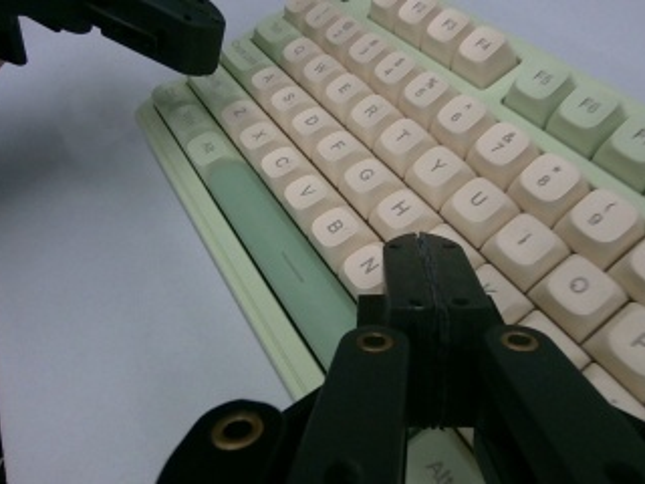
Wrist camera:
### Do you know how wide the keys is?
1.6 cm

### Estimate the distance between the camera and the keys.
14.5 cm

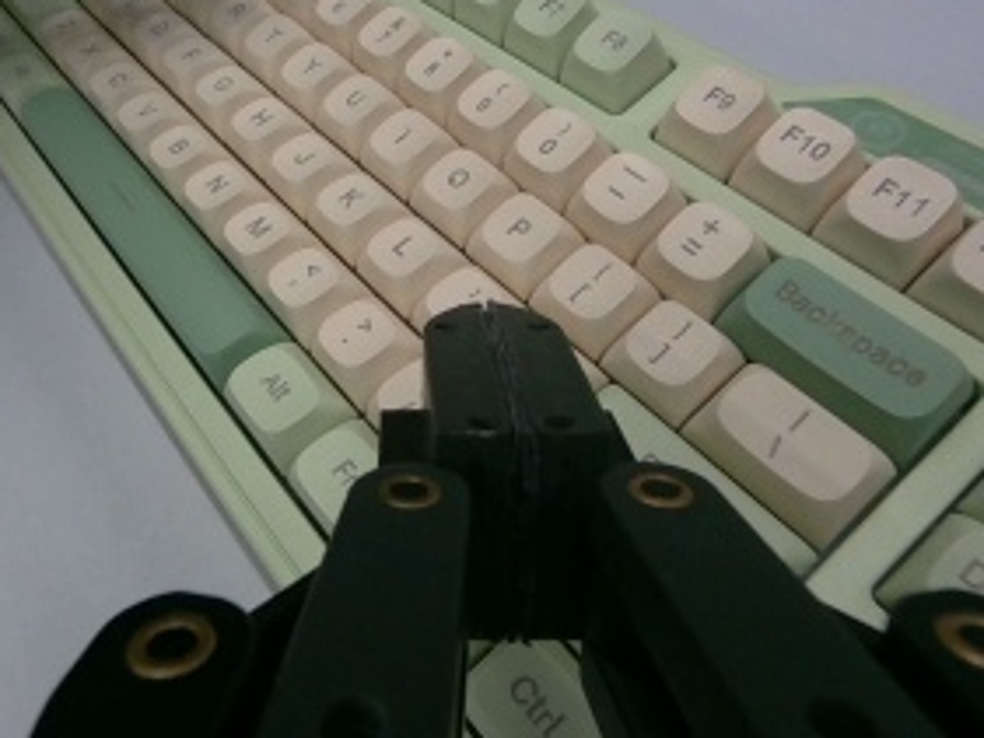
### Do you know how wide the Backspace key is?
1.8 cm

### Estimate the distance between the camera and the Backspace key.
12.0 cm

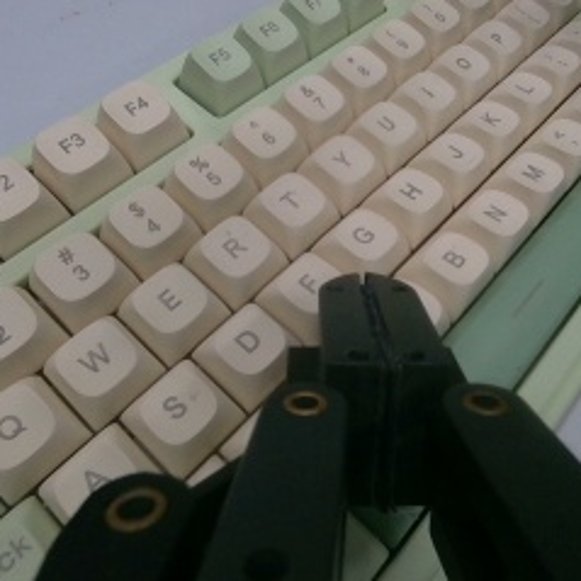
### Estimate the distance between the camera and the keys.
11.8 cm

